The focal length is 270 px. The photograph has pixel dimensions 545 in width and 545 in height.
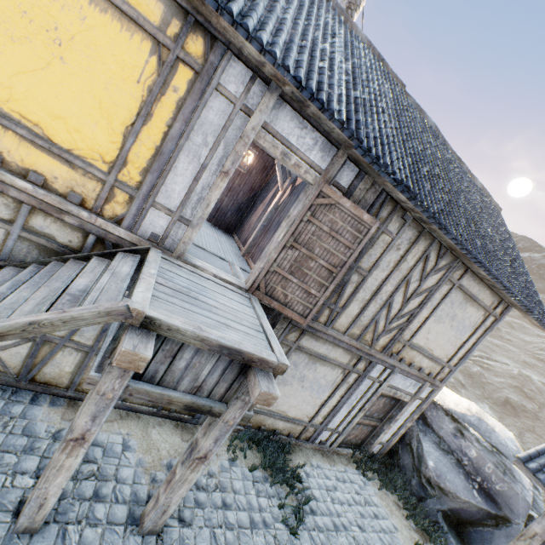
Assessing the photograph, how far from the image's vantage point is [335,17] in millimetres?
5574

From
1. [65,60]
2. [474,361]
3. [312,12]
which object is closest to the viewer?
[65,60]

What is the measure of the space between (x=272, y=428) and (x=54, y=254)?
559 cm

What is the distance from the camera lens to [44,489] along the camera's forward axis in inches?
113

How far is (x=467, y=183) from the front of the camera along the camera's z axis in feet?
25.6

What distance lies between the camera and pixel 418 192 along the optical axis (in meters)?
4.41

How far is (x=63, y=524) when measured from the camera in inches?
129

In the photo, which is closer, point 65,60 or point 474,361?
point 65,60

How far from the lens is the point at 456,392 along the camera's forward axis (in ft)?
96.6

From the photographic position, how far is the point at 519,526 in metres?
6.46

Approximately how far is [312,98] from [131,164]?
2489mm

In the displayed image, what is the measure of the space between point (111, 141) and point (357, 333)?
18.1 ft

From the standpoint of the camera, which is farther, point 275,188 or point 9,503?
point 275,188

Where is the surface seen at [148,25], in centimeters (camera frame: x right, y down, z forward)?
(-142, -282, 312)

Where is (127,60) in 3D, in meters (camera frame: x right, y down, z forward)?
(-1.71, -2.49, 3.21)

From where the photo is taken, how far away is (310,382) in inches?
242

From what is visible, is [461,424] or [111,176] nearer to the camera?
[111,176]

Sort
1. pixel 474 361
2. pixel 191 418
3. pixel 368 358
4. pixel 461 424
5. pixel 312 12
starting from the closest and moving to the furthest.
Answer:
pixel 312 12
pixel 191 418
pixel 368 358
pixel 461 424
pixel 474 361

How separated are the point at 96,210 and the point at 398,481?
9633 mm

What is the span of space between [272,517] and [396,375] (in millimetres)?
4150

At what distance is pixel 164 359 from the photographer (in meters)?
2.79

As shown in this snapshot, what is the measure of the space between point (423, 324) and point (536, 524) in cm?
396

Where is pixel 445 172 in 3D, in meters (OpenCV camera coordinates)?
(4.10, -2.37, 6.45)
